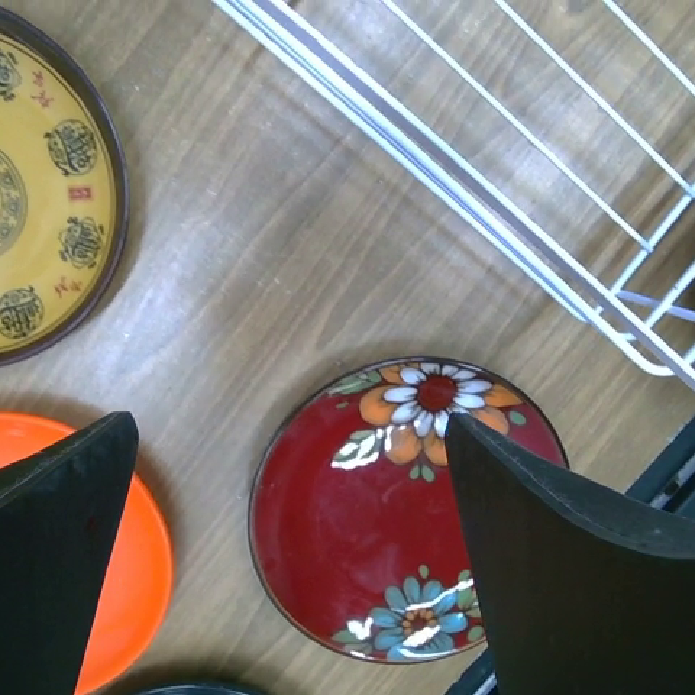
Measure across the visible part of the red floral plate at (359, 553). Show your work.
Physical span: about 15.8 cm
Edges: (327, 646), (461, 362)
Span in pixels = sqrt((461 - 327)^2 + (646 - 362)^2) = 314 px
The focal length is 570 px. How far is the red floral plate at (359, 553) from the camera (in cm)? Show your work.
Depth = focal length * physical span / span in pixels = 570 * 15.8 / 314 = 28.7 cm
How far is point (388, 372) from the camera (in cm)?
26.1
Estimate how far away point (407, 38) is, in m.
0.250
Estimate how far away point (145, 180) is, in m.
0.253
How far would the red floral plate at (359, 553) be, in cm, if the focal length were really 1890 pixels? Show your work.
Depth = focal length * physical span / span in pixels = 1890 * 15.8 / 314 = 95.1 cm
